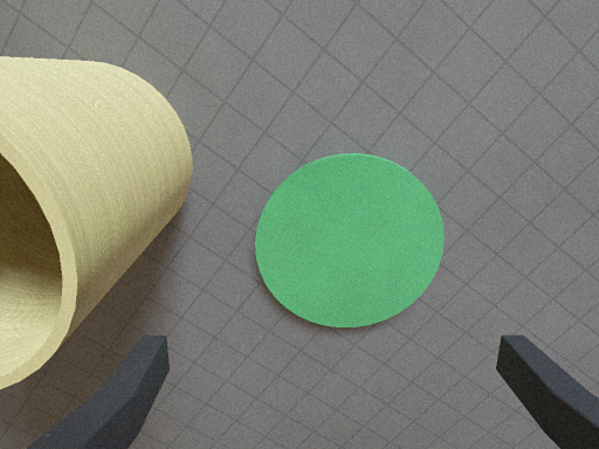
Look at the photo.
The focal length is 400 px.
The sideways and vertical offset from the gripper's axis to the mug at (87, 188) is 5.6 cm left and 4.4 cm up.
Aiming the tool tip at the coaster at (349, 240) without moving forward requires 1.4 cm right and 0.4 cm up.
The three-part move needed to put the fingertips on the surface at (286, 153) is 1.4 cm left, 4.2 cm up and 8.2 cm forward.
